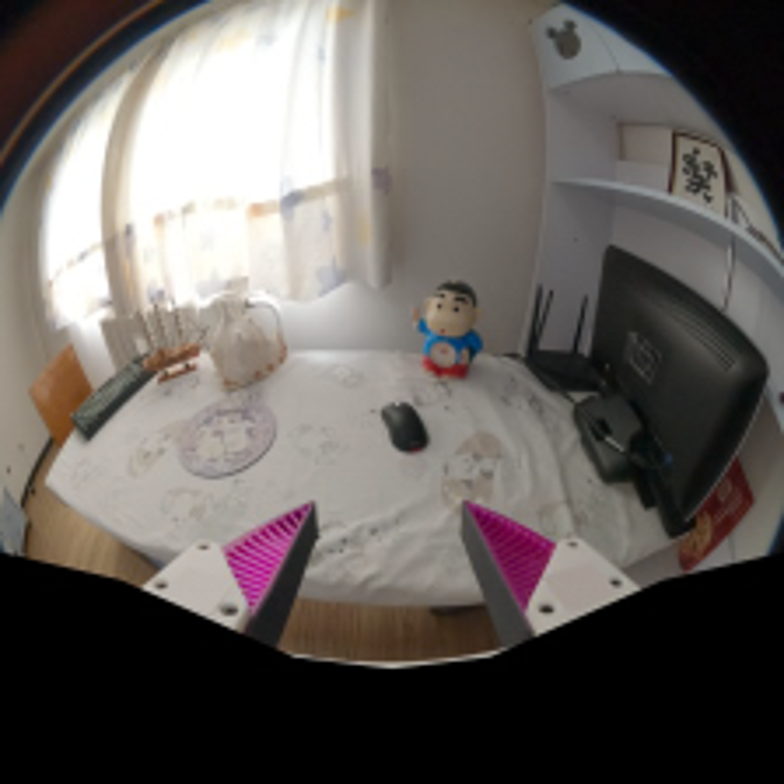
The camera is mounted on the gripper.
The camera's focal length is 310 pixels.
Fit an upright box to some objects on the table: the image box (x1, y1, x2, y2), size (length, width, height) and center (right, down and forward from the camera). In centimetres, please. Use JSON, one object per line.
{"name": "black computer mouse", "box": [382, 402, 427, 452], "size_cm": [11.1, 5.9, 2.9], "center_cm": [2.0, 6.2, 57.5]}

